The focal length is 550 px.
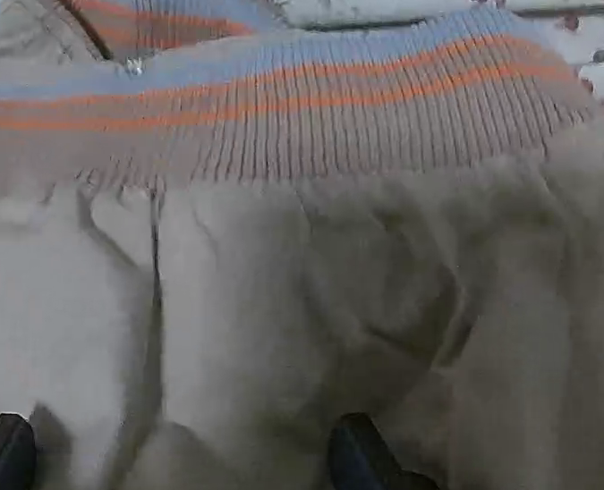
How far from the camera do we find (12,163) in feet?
0.490

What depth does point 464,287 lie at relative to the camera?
0.405 ft

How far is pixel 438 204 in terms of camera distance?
0.442 ft

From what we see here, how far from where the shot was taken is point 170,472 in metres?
0.098

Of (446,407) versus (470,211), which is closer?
(446,407)

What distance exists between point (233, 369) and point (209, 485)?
0.081 feet

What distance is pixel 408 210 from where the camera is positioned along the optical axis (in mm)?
135

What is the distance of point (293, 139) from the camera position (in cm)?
14.7

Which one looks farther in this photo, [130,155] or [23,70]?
[23,70]

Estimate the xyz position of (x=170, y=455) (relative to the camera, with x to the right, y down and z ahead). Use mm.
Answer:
(-25, 42, 101)

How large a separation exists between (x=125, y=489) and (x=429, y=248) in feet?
0.281

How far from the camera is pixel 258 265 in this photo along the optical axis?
0.125 m

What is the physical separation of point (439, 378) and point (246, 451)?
0.044 metres

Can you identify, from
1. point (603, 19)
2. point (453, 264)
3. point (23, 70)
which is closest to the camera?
point (453, 264)

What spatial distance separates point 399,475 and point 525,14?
19.3cm

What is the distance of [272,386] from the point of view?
0.111 m

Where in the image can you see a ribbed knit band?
(193, 106)

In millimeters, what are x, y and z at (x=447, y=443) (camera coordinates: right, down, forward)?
(31, 39, 105)
